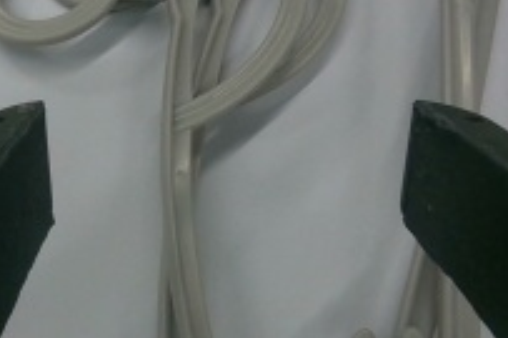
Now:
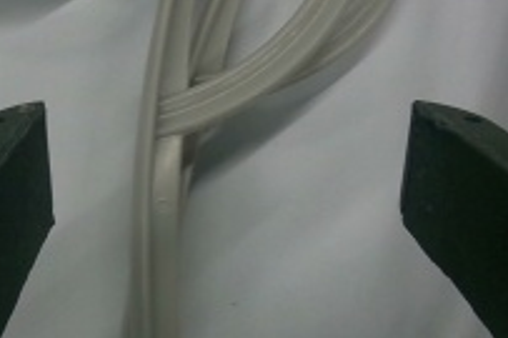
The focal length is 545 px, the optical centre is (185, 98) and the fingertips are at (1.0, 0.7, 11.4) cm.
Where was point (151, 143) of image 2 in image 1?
[170, 138]
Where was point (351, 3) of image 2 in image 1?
[304, 33]
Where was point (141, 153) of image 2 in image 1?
[164, 148]
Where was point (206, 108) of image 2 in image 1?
[207, 109]
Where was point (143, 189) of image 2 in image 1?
[167, 173]
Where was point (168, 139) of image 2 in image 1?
[182, 133]
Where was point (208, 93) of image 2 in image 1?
[209, 99]
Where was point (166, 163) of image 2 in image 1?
[181, 151]
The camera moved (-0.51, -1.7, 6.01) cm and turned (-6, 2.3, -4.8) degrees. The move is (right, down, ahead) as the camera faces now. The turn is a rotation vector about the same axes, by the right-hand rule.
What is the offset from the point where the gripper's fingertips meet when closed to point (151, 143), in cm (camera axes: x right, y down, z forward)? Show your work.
Same point in image 1: (170, 138)
Lens distortion: small
Without the rotation = (170, 138) rotated by (6, -2.3, 4.8) degrees = (147, 79)
Disparity in y = 79 - 143 = -64 px
Pixels from centre = 79 - 98 = -19 px
Depth = (focal length * move down - pixels from centre * move ahead) / disparity = (545 * (-1.7) - (-19) * 6.01) / (-64) = (-926.5 - (-114.19)) / (-64) = -812.31 / (-64) = 12.7 cm
Right of the camera = (x - centre x) * depth / focal length = (151 - 185) * 12.7 / 545 = -0.8 cm
Down from the camera = (y - centre y) * depth / focal length = (143 - 98) * 12.7 / 545 = 1.0 cm
From the fingertips = (right, down, depth) - fingertips = (-0.8, 1.0, 12.7) - (1.0, 0.7, 11.4) = (-1.8, 0.3, 1.3) cm
Between the fingers? maybe
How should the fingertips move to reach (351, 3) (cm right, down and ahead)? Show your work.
Same point in image 1: (304, 33)
Lens distortion: small
Without the rotation = (304, 33) rotated by (6, -2.3, 4.8) degrees = (291, -16)
Disparity in x = 291 - 351 = -60 px
Pixels from centre = 291 - 185 = 106 px
Depth = (focal length * move right - pixels from centre * move ahead) / disparity = (545 * (-0.51) - 106 * 6.01) / (-60) = (-277.95 - 637.06) / (-60) = -915.01 / (-60) = 15.3 cm
Right of the camera = (x - centre x) * depth / focal length = (351 - 185) * 15.3 / 545 = 4.7 cm
Down from the camera = (y - centre y) * depth / focal length = (3 - 98) * 15.3 / 545 = -2.7 cm
From the fingertips = (right, down, depth) - fingertips = (4.7, -2.7, 15.3) - (1.0, 0.7, 11.4) = (3.7, -3.4, 3.9) cm
Between the fingers? no
